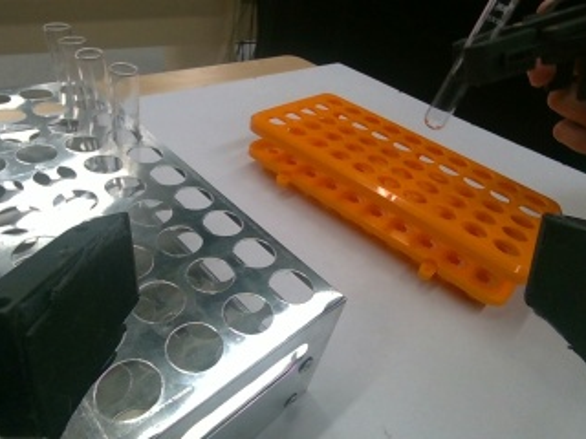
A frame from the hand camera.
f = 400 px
- Which of the surface at column 337, row 136 or the tube at column 455, row 74 is the shorter distance from the camera? Return JSON.
- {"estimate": "tube at column 455, row 74"}
- Camera distance of the surface at column 244, row 158, in meters? Return JSON.
- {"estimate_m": 0.377}
- Estimate, in the real 3D scene, the distance from the tube at column 455, row 74 to the surface at column 425, row 370. Answer in meters. Return JSON.
- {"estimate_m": 0.181}
- Which would the camera see as farther away: the surface at column 182, row 238 or the surface at column 552, row 83? Return JSON.
- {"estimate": "surface at column 552, row 83"}
- If you measured straight from the surface at column 108, row 21 to the surface at column 178, row 83 with a ruler, what would you get, in meters? Return JSON.
- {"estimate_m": 1.184}
- Pick the farther one: the surface at column 108, row 21 or the surface at column 178, row 83. Return JSON.
- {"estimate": "surface at column 108, row 21"}
